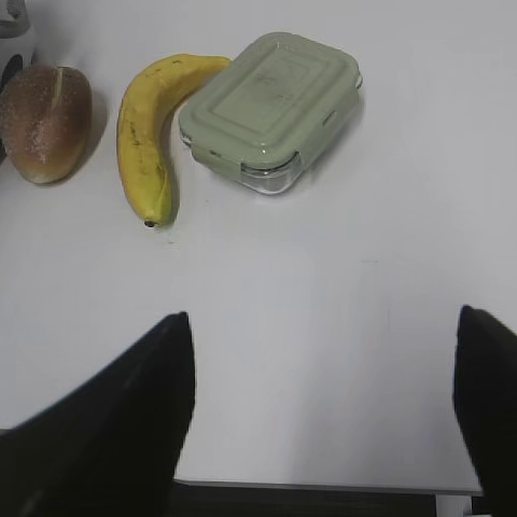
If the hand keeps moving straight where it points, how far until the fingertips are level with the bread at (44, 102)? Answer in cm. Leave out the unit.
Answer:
32.8
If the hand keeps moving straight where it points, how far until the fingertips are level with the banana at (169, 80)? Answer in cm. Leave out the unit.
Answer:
38.6
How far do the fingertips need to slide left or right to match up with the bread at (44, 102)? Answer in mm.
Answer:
211 left
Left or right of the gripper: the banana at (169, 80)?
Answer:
left
